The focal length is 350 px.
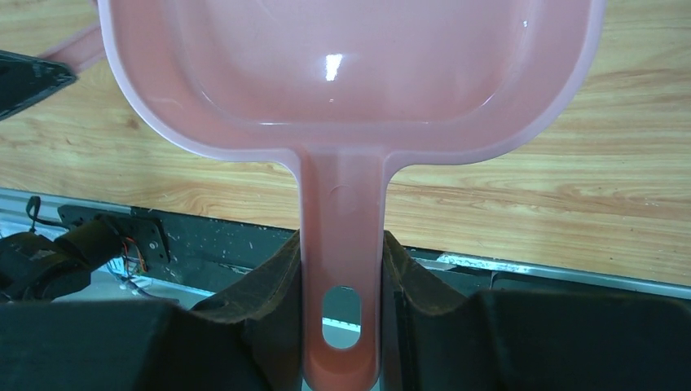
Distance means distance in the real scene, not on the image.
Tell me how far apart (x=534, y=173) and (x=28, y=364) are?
31.5cm

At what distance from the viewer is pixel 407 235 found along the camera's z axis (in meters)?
0.348

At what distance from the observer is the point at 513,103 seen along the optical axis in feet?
0.359

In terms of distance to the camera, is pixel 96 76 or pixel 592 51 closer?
pixel 592 51

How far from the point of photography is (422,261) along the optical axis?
354 millimetres

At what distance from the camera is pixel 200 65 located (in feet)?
0.386

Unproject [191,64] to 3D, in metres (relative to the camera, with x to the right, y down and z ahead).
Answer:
(-0.051, -0.043, 0.117)

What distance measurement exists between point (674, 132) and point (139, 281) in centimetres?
64.7

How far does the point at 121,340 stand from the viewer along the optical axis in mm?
33

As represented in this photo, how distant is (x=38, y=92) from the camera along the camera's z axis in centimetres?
23.8

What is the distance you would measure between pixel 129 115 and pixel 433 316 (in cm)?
45.6

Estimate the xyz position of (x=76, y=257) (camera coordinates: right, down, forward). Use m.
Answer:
(-0.335, 0.081, 0.436)

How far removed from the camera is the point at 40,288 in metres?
0.388

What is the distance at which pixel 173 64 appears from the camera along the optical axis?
113 millimetres

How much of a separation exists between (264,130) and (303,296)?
0.056 meters

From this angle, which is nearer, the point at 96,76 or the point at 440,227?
the point at 440,227

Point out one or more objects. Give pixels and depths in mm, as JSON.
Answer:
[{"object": "dustpan", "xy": [350, 73], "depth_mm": 117}, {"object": "table", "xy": [538, 191], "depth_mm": 289}]

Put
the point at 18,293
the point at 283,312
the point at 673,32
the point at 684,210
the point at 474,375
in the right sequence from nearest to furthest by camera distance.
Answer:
the point at 474,375
the point at 283,312
the point at 673,32
the point at 684,210
the point at 18,293
